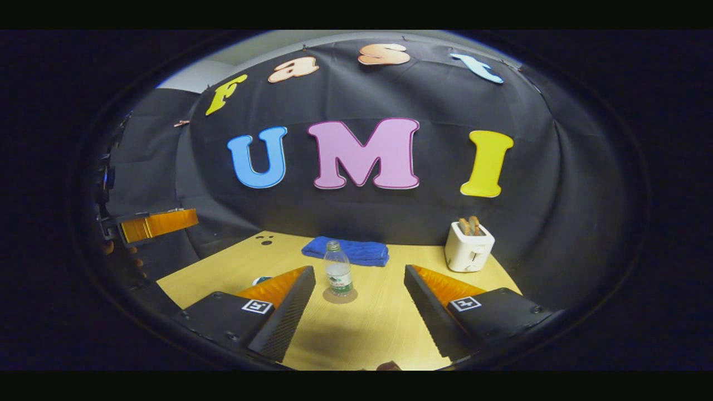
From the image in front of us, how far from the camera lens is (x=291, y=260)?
2.094 ft

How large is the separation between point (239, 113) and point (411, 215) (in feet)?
2.845

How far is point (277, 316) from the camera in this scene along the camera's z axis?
0.213 feet

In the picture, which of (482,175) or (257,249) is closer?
(482,175)

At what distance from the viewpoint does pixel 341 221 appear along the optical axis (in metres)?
0.669

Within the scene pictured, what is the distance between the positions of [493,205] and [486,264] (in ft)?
0.894

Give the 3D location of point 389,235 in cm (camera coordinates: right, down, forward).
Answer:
(13.0, 10.1, 67.2)

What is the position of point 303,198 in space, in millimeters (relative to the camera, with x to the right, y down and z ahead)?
(-209, -69, 643)

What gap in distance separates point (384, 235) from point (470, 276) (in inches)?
15.90

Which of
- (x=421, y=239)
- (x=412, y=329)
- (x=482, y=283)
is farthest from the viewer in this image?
(x=421, y=239)

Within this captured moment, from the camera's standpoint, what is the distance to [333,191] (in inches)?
23.81

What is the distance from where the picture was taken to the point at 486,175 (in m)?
0.446

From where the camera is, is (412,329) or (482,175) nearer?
(412,329)

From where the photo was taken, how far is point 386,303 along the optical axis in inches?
16.27

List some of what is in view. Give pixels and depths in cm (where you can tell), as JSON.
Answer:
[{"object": "folded blue cloth", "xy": [346, 251]}, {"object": "white toaster", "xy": [468, 248], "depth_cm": 43.1}, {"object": "bottle", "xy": [338, 275], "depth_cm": 37.2}]

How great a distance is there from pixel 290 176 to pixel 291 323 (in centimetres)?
61.6

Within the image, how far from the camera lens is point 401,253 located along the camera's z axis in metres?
0.651

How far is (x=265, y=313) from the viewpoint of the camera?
6.1 cm
